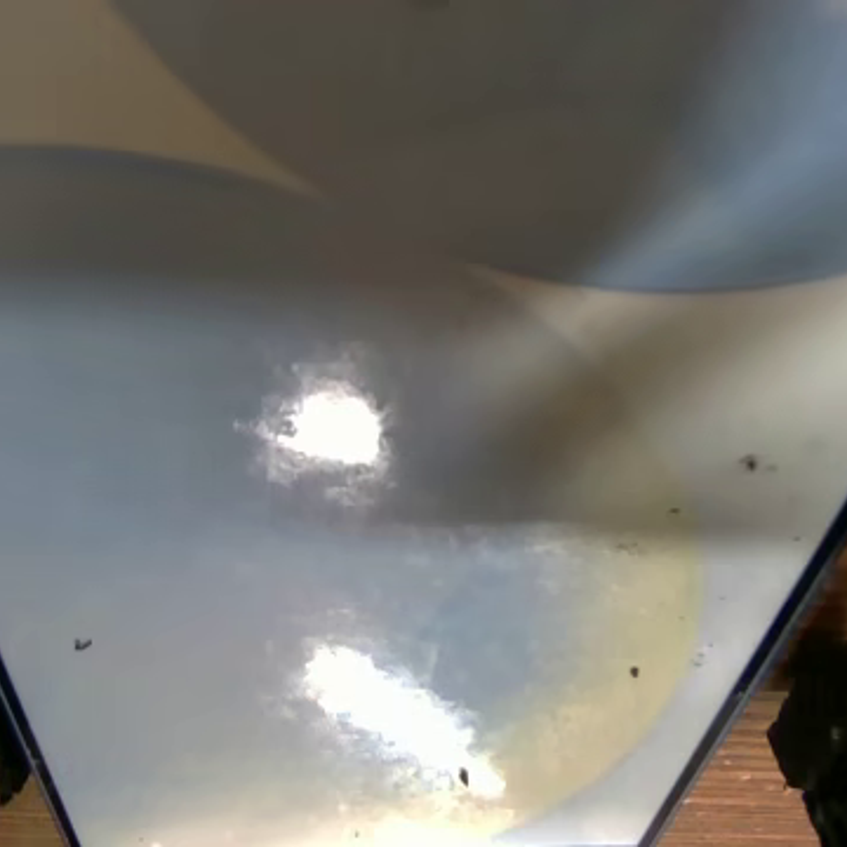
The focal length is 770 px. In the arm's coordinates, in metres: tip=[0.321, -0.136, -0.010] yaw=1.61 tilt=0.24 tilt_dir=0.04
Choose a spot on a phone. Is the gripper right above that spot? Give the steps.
Phone: at (408, 321)
Going straight down, the gripper lands at: (368, 696)
Offset right in the image ~ 0.003 m
Offset up in the image ~ 0.056 m
Image right, in the arm's axes = (cos(yaw), sin(yaw)) = (cos(1.61), sin(1.61)) = (-0.039, 0.999)
Image up, in the arm's axes = (-sin(yaw), cos(yaw)) = (-0.999, -0.039)
Move = offset right * image right + offset up * image up = 0.003 * (-0.039, 0.999) + 0.056 * (-0.999, -0.039) = (-0.056, 0.001) m
Goal = tip + move = (0.321, -0.136) + (-0.056, 0.001) = (0.265, -0.135) m
Distance to move = sqrt((-0.056)**2 + 0.001**2) = 0.056 m
Lined up (within 0.02 m)? 0.056 >= 0.02, so no
